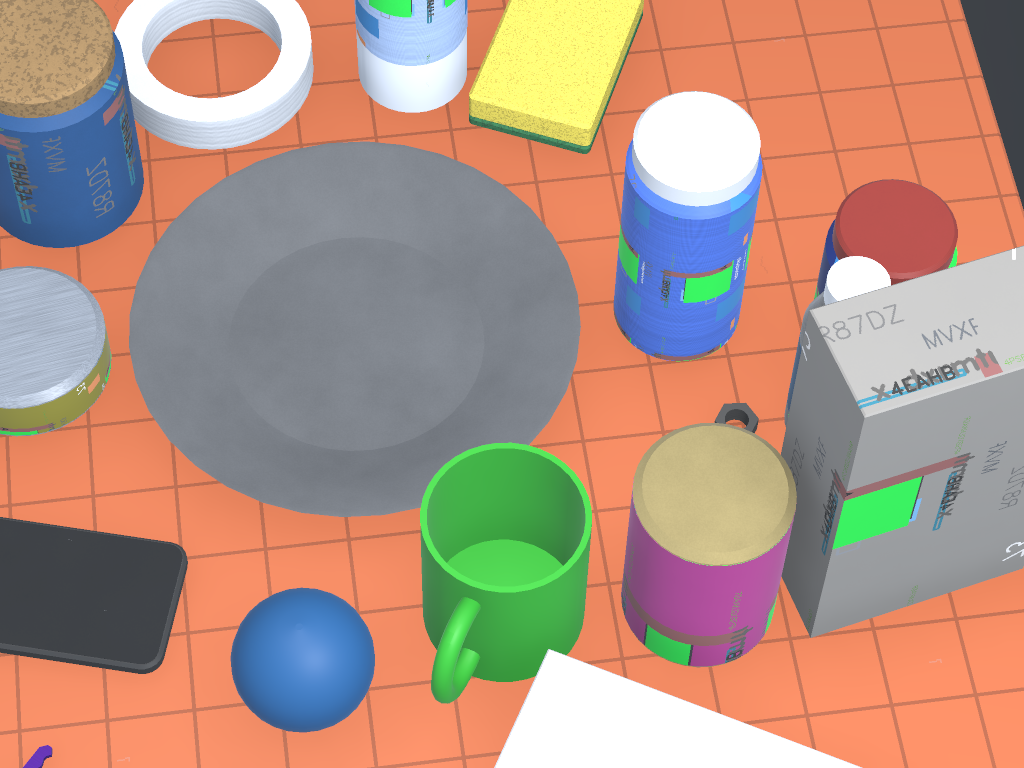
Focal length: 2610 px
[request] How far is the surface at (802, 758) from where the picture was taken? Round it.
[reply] around 1.2 m
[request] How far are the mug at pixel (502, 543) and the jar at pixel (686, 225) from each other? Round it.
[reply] around 0.2 m
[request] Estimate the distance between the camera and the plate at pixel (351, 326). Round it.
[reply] around 1.3 m
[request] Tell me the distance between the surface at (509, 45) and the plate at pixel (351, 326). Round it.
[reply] around 0.2 m
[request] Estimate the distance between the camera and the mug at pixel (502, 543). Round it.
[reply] around 1.3 m
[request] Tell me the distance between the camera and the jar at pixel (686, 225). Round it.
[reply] around 1.2 m
